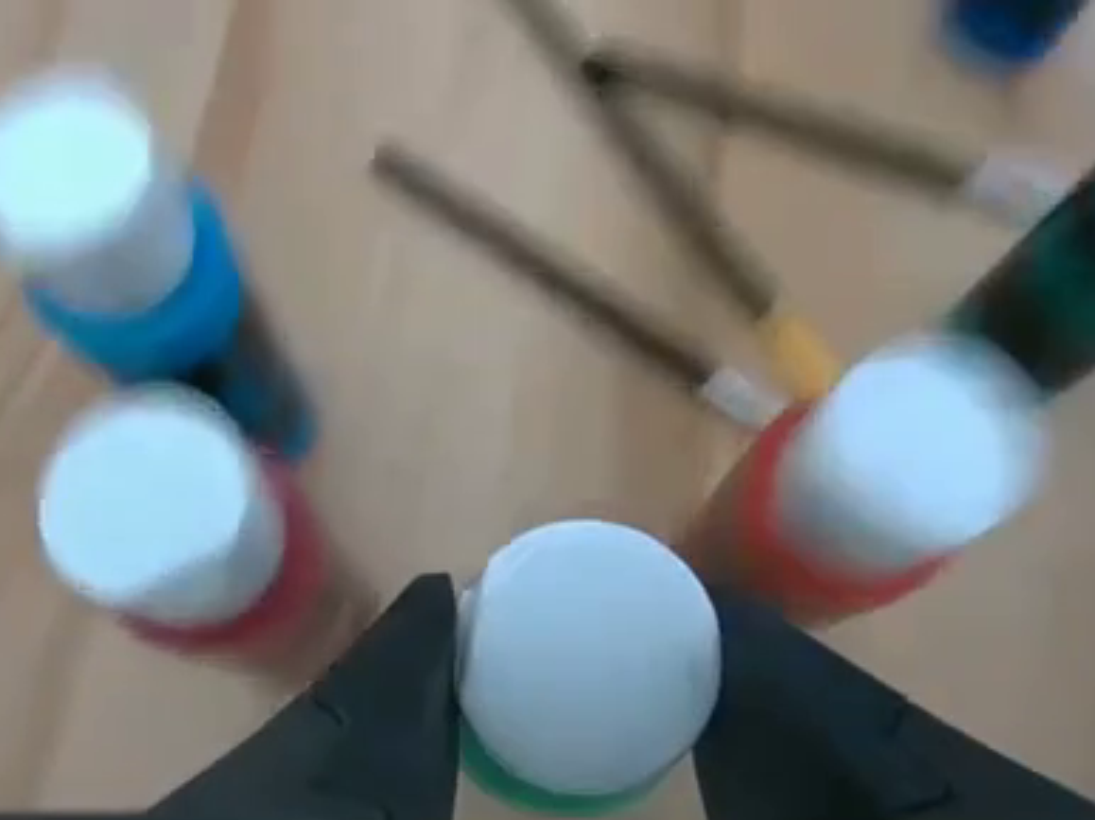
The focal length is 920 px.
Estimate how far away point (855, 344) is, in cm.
22.6
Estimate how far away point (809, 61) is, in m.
0.248
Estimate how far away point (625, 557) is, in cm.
9.2
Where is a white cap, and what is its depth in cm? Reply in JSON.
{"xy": [160, 514], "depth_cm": 11.2}
